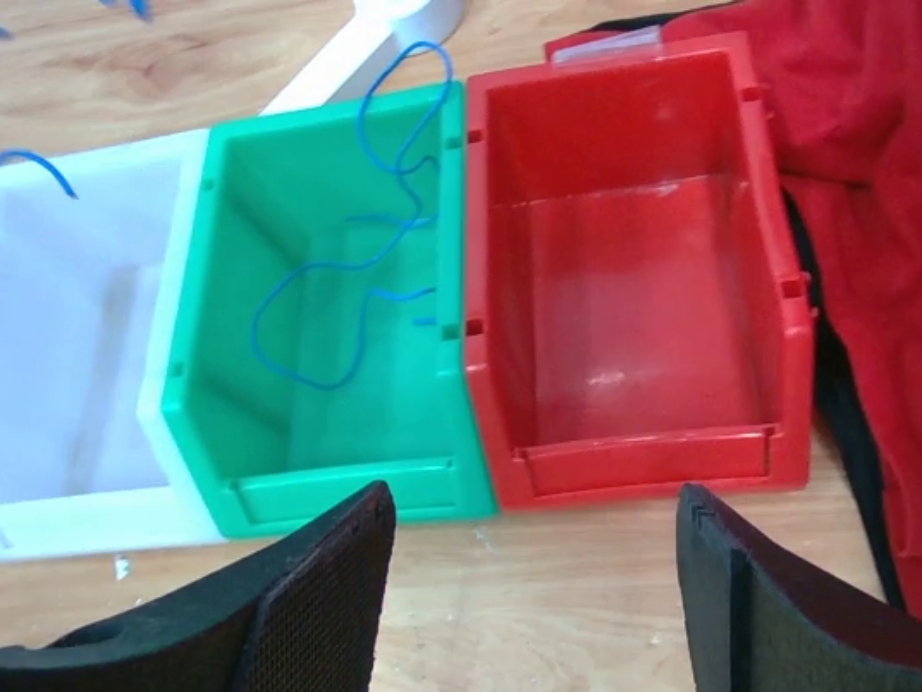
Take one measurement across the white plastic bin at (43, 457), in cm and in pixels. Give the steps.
True span ~ 18.1 cm
Opposite edges: (49, 175), (63, 555)
Apparent span = sqrt((63 - 49)**2 + (555 - 175)**2) = 380 px
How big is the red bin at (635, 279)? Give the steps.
True span ~ 18.1 cm
Opposite edges: (617, 58), (650, 495)
Apparent span = sqrt((650 - 617)**2 + (495 - 58)**2) = 438 px
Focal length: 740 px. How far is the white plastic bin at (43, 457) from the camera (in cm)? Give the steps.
Distance from the camera = focal length * true span / apparent span = 740 * 18.1 / 380 = 35.2 cm
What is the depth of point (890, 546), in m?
0.285
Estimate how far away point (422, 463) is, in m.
0.292
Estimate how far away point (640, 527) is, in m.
0.313
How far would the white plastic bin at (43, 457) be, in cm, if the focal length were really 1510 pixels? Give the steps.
Distance from the camera = focal length * true span / apparent span = 1510 * 18.1 / 380 = 71.9 cm
